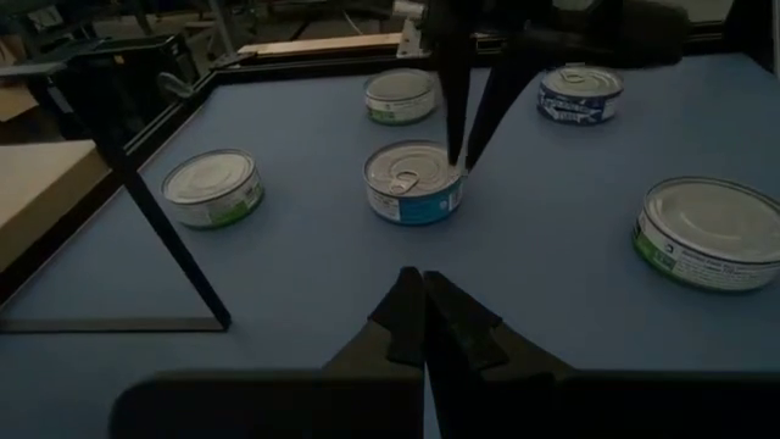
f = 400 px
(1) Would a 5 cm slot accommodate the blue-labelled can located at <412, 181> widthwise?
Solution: No.
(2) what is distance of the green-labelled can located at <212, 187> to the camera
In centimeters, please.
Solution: ~34.6 cm.
